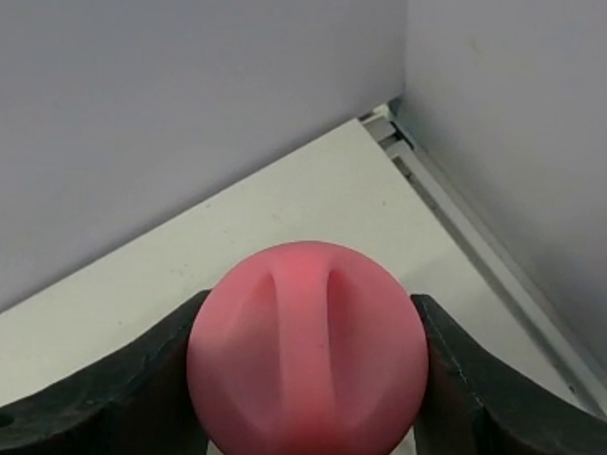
Operator: Next: point (177, 112) or point (283, 275), which is closer to the camera?
Robot: point (283, 275)
Operator: depth of point (120, 141)
Give it in cm. Number only.
Robot: 35.7
Operator: Assess if point (355, 38) is at a larger distance from the camera than point (467, 7). Return a boolean.
Robot: True
Operator: Which lies at the greater depth: point (426, 405) or point (12, 146)?
Robot: point (12, 146)
